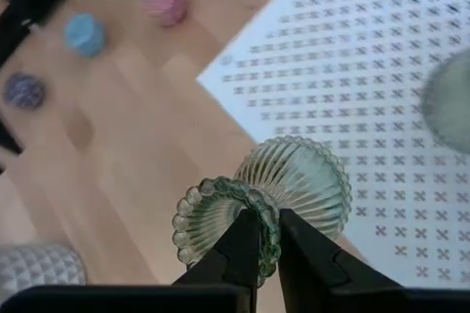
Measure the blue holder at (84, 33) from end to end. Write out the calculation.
Actual span ≈ 5.9 cm
Opposite edges: (73, 48), (98, 22)
Span in the image = √((98 − 73)² + (48 − 22)²) = 36 px
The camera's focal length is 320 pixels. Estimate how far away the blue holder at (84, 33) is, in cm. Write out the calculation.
Depth = focal length × actual span / span in the image = 320 × 5.9 / 36 = 52.4 cm
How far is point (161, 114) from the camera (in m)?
0.475
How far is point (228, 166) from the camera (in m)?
0.423
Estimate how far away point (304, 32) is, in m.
0.253
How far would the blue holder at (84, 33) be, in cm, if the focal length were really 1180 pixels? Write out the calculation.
Depth = focal length × actual span / span in the image = 1180 × 5.9 / 36 = 193.4 cm
